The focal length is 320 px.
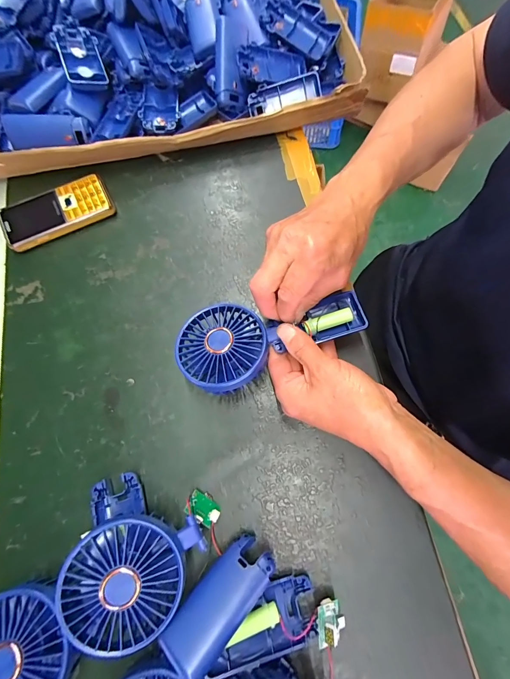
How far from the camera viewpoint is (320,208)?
11.20 inches

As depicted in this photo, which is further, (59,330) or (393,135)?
(59,330)

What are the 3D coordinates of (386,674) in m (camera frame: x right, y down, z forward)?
(0.109, 0.276, 0.262)

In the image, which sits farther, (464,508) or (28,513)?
(28,513)

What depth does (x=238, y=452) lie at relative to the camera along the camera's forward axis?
31.9cm

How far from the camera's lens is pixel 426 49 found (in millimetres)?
1063

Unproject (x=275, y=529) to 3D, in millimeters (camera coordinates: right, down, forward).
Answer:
(20, 175, 298)

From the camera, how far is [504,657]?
793 mm

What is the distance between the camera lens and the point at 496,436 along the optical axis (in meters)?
0.303

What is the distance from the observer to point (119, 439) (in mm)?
332

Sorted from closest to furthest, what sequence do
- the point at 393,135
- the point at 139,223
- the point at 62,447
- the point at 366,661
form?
the point at 366,661, the point at 393,135, the point at 62,447, the point at 139,223

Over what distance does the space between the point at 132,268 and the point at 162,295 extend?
53 mm

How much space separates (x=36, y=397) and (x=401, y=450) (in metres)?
0.358

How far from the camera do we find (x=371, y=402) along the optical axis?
0.241 m

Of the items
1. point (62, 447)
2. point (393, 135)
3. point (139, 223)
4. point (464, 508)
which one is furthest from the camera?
point (139, 223)

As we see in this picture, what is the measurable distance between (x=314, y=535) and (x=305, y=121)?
485 millimetres

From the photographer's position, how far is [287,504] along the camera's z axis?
0.301m

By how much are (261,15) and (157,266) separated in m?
0.361

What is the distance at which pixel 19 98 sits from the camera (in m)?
0.406

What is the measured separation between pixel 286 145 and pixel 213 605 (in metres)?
0.498

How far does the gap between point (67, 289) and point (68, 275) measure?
0.018 meters

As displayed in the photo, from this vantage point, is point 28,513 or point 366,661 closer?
point 366,661

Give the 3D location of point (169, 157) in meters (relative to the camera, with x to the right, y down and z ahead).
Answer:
(-0.111, -0.242, 0.426)
